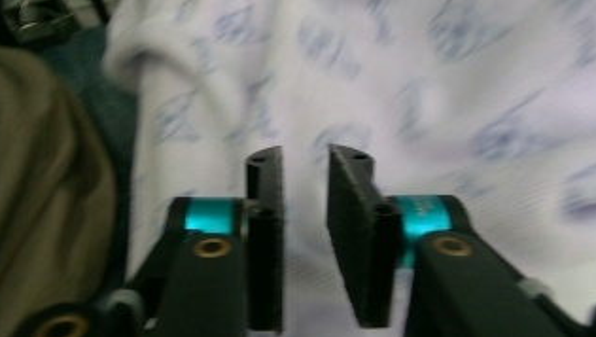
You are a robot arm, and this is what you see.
Out of the spot at (180, 88) and the spot at (17, 177), closest to the camera is the spot at (180, 88).
From the lens, the spot at (328, 25) is about 8 inches away.
Along the optical axis, the spot at (2, 241) lies beyond the spot at (485, 252) by 6 inches.
The z-distance from the camera to the spot at (180, 141) is 7 inches.
The direct distance between the spot at (180, 141) and the spot at (180, 88) works out to 1 inch.
From where the picture was taken, the spot at (377, 44) is about 8 inches away.
